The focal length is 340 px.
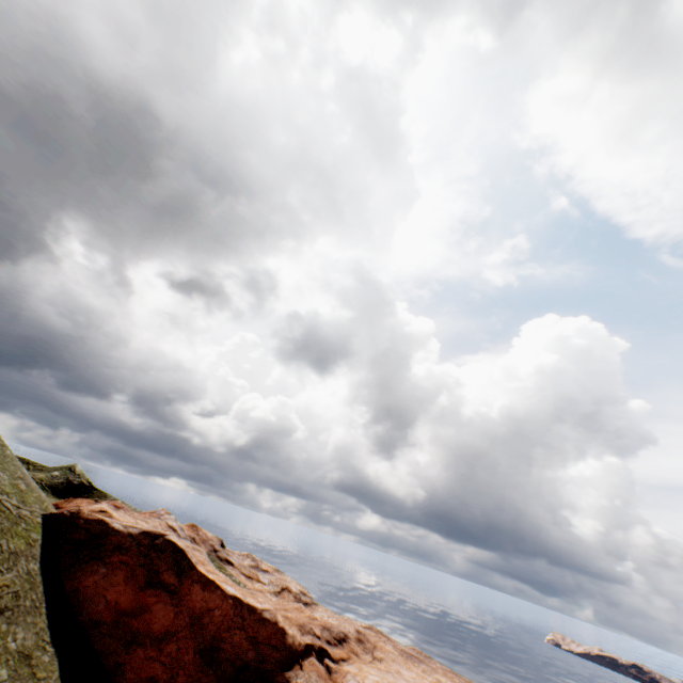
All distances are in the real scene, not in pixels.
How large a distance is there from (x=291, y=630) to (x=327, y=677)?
4887 millimetres

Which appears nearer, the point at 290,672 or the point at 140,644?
the point at 140,644

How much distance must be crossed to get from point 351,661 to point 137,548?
24777mm

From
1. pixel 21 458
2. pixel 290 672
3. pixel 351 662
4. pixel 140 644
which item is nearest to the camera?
pixel 140 644

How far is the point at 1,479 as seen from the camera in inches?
1014

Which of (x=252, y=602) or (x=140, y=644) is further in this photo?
(x=252, y=602)

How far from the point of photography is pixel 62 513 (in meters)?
27.7

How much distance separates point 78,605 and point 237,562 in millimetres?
25128

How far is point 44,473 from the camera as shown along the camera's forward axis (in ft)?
140

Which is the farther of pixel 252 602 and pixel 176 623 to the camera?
pixel 252 602

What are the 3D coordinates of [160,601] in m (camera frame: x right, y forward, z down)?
(-13.93, 26.30, 20.01)

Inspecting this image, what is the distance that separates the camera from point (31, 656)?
773 inches

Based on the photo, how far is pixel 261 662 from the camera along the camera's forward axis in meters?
28.6

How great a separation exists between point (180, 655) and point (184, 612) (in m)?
2.55

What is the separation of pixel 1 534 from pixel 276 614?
22.4 m

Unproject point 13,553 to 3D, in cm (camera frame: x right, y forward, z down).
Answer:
(-2179, 2267, 1406)

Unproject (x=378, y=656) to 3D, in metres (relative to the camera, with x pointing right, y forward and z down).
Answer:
(4.17, 38.72, 35.75)

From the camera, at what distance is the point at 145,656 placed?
24.1 metres

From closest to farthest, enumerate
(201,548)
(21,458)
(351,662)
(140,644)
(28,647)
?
(28,647) < (140,644) < (351,662) < (201,548) < (21,458)

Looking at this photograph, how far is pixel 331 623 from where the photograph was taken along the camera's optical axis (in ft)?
127

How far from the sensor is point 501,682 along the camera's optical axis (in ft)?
254

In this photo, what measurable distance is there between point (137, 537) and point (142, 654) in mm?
7870

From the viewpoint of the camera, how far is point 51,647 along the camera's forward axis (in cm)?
2103
